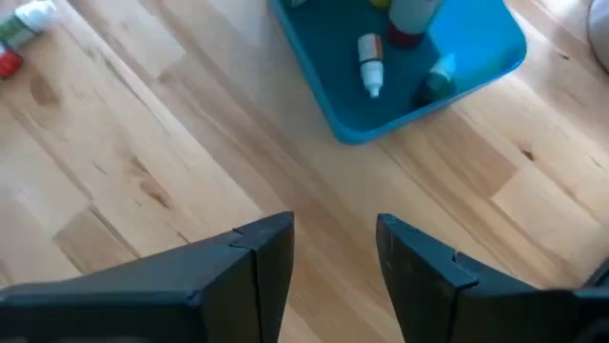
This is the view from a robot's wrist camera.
Am I right that point column 489, row 28 is closer to the camera than point column 127, row 26, or not? True or false? True
Work out how far point column 583, row 52 is from the camera's viewpoint. Answer in metres. 0.263 m
In this photo, does point column 406, row 119 lie less than 0.44 m from the point the shot was taken from? True or false? True
Range to point column 13, row 42? Answer in metres. 0.255 m
How far is point column 489, row 28 to point column 406, row 119? Answer in metres. 0.096 m
the depth at point column 352, row 213? Answer in metres. 0.244 m
Please give distance of point column 13, row 42 from point column 352, row 213. Answer in metres. 0.313 m
